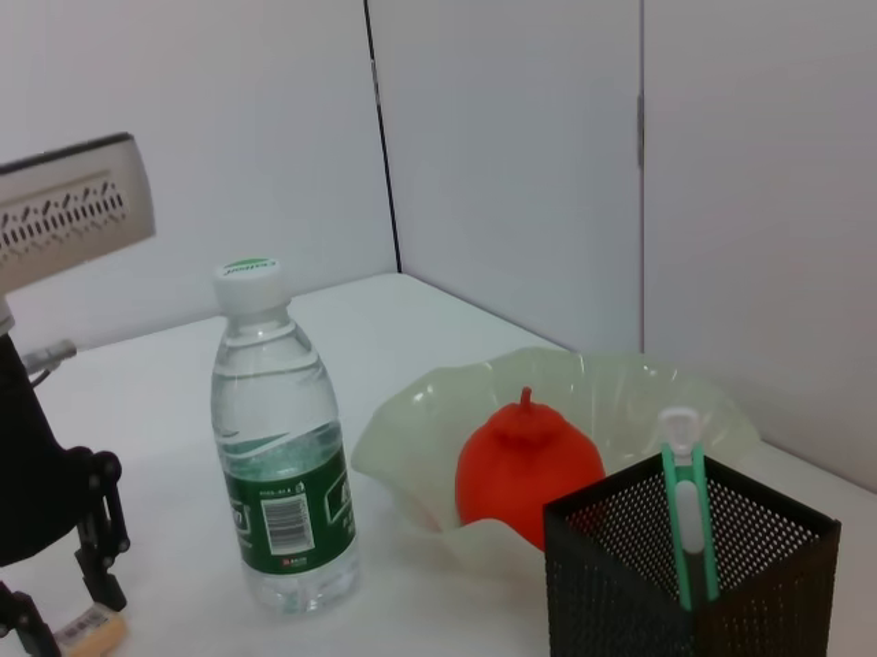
For my depth test, please say which of the bottle and the pen holder is the farther object. Answer in a sentence. -> The bottle is further.
Length of the bottle (longest side)? Answer in a sentence. -> I'd say 18.1cm.
Can I get the width of the bottle? Tell me briefly. -> Looks like 5.8cm.
